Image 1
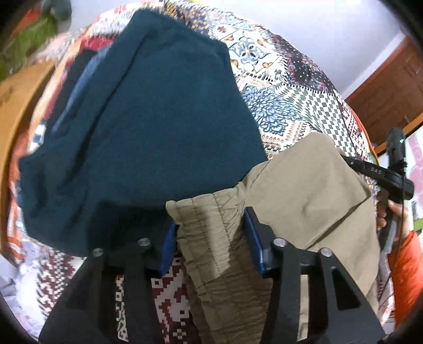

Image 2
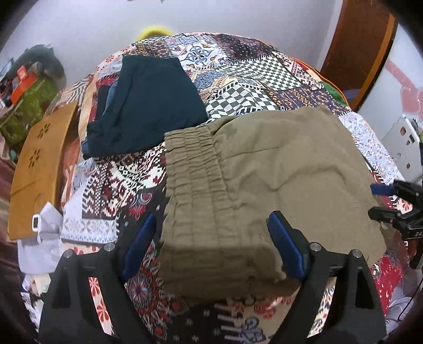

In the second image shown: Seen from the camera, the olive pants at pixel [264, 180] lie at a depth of 5.3 inches.
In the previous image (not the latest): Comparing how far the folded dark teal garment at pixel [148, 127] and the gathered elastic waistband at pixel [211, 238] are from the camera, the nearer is the gathered elastic waistband.
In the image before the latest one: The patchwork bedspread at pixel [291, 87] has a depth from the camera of 12.5 inches.
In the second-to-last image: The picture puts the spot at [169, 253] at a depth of 3.2 inches.
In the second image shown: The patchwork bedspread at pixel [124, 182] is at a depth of 10.1 inches.
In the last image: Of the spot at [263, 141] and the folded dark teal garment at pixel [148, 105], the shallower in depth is the spot at [263, 141].
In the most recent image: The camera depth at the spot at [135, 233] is 3.1 inches.
